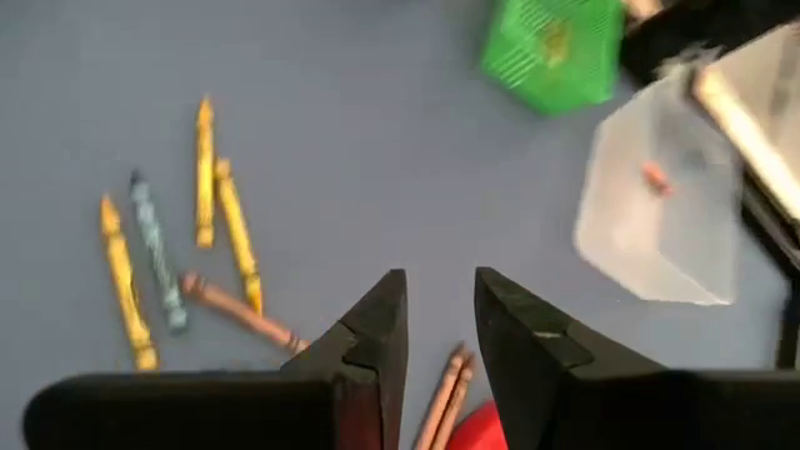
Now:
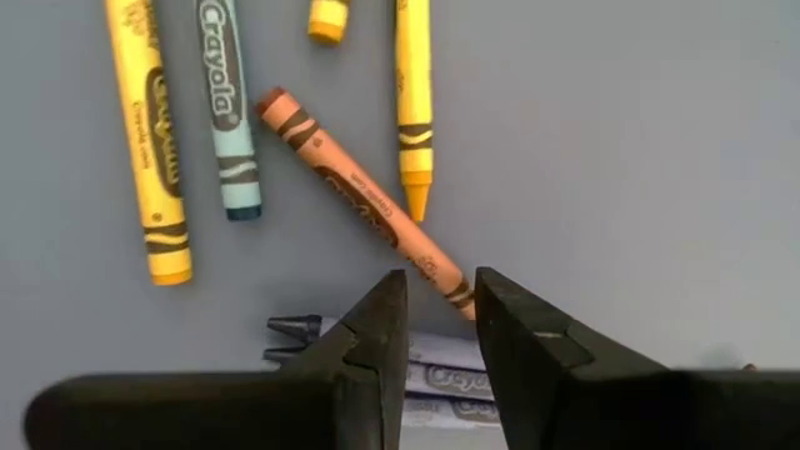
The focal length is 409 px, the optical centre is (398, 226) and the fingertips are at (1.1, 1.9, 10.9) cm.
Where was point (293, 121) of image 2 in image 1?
[196, 283]
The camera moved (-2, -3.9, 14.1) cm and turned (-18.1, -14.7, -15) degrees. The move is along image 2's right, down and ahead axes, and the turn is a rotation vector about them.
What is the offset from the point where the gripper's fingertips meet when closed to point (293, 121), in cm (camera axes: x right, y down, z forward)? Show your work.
In image 1: (196, 283)
Lens distortion: small
With the camera's turn undone = (196, 283) rotated by (18.1, 14.7, 15) degrees = (320, 116)
Disparity in x = 320 - 293 = 27 px
Pixels from centre = 320 - 398 = -78 px
Depth = (focal length × move right - pixels from centre × move ahead) / disparity = (409 × (-2) - (-78) × 14.1) / 27 = (-818 - (-1099.8)) / 27 = 281.8 / 27 = 10.4 cm
Right of the camera = (x - centre x) × depth / focal length = (293 - 398) × 10.4 / 409 = -2.7 cm
Down from the camera = (y - centre y) × depth / focal length = (121 - 226) × 10.4 / 409 = -2.7 cm
Offset = (right, down, depth) - fingertips = (-2.7, -2.7, 10.4) - (1.1, 1.9, 10.9) = (-3.8, -4.6, -0.5) cm
Between the fingers? no
